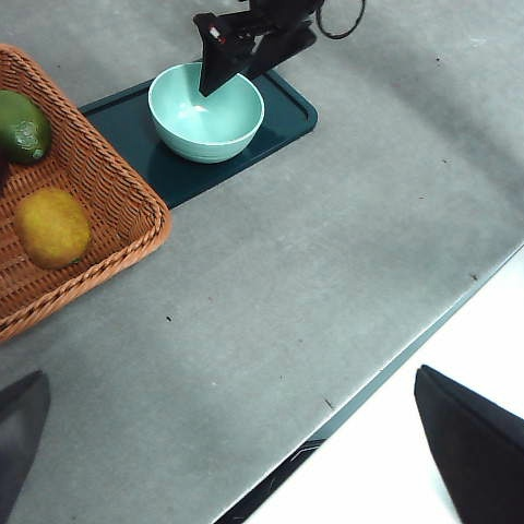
Can you estimate how wide the orange fruit actually is?
5.8cm
Nearer to camera: the green fruit, or the mint-green bowl?
the green fruit
Which one is more distant from the lens: the orange fruit or the desk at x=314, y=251?
the desk
